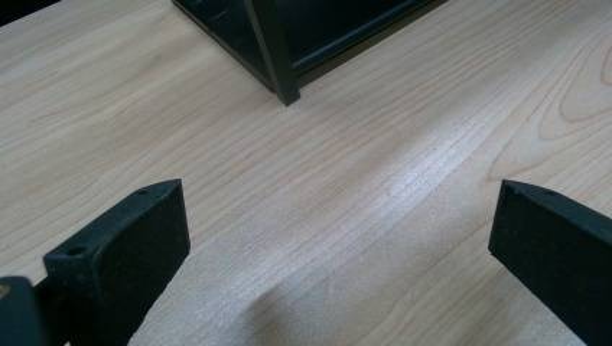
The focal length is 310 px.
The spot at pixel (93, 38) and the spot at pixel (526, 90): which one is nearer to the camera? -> That's the spot at pixel (526, 90).
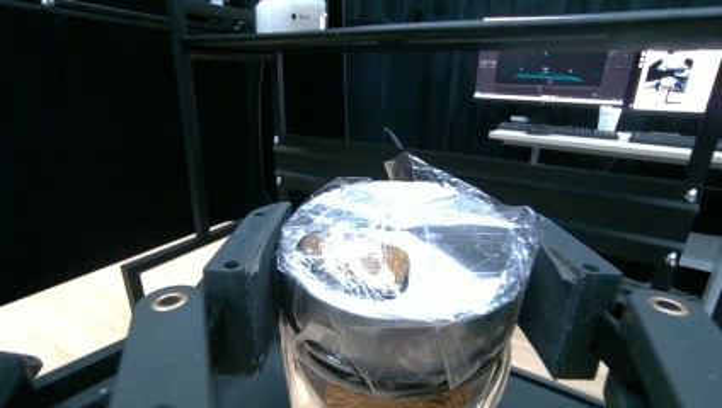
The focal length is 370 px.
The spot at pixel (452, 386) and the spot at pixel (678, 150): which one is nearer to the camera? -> That's the spot at pixel (452, 386).
